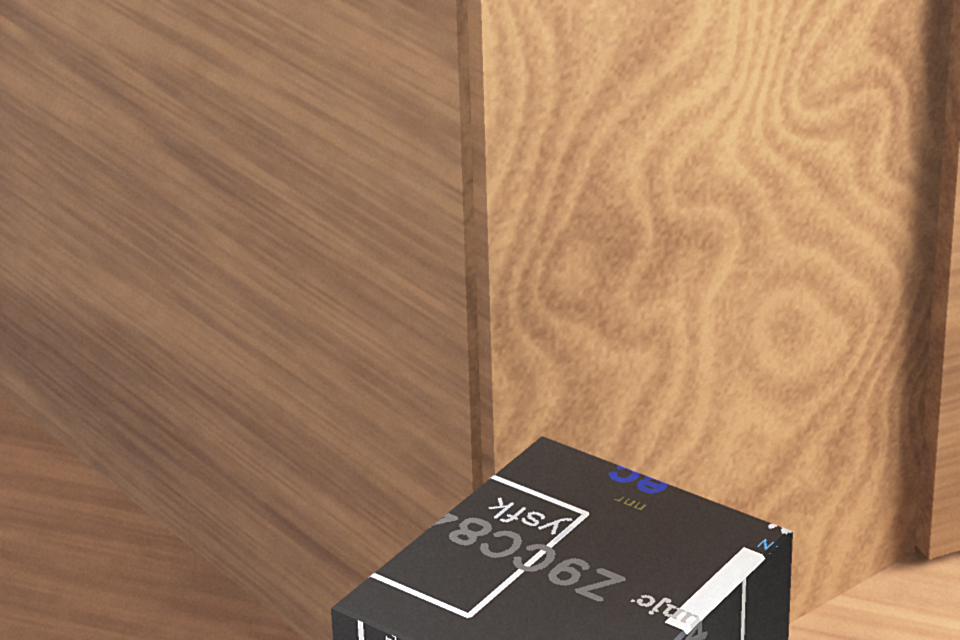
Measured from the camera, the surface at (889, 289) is 83cm away.
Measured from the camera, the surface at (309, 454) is 82cm away.
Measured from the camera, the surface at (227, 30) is 77cm away.
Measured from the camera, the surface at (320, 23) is 73cm away.
